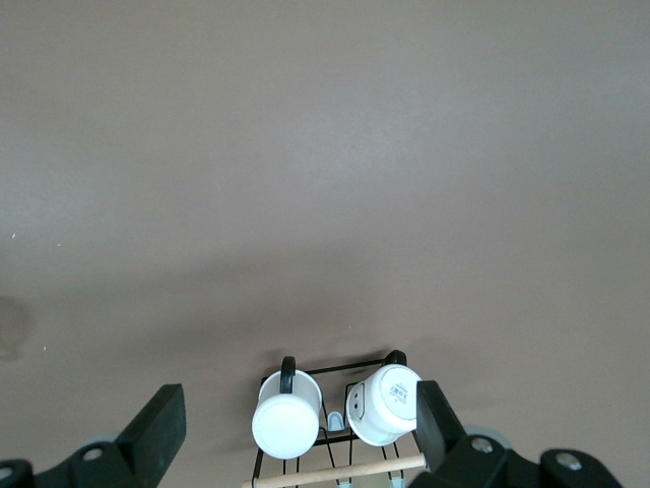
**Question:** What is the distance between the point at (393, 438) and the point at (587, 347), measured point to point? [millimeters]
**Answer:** 388mm

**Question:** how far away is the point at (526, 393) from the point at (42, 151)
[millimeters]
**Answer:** 845mm

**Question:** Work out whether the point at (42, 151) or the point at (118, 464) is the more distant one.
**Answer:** the point at (42, 151)

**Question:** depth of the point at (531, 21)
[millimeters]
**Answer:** 577mm

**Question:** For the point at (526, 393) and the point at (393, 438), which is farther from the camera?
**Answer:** the point at (526, 393)

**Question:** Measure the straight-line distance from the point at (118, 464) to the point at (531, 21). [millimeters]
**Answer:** 710mm

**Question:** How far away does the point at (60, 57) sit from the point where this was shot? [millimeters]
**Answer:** 566mm

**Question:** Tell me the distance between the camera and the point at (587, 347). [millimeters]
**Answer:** 635mm

